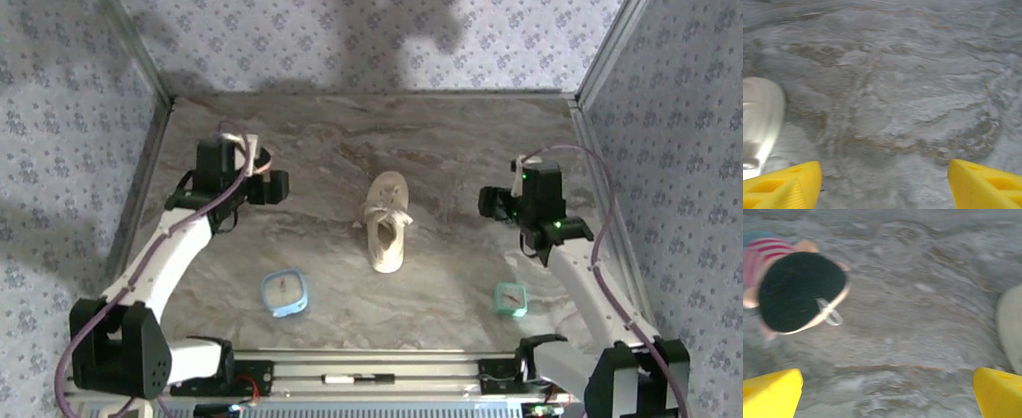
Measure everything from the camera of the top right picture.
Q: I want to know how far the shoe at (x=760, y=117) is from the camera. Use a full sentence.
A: The shoe at (x=760, y=117) has a depth from the camera of 23.8 cm.
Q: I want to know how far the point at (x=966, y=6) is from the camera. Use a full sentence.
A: The point at (x=966, y=6) has a depth from the camera of 31.0 cm.
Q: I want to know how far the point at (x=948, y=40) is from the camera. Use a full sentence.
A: The point at (x=948, y=40) has a depth from the camera of 28.9 cm.
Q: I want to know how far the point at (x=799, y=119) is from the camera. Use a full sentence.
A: The point at (x=799, y=119) has a depth from the camera of 27.6 cm.
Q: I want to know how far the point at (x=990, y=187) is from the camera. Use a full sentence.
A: The point at (x=990, y=187) has a depth from the camera of 6.3 cm.
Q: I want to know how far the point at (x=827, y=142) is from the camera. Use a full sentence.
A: The point at (x=827, y=142) has a depth from the camera of 25.6 cm.
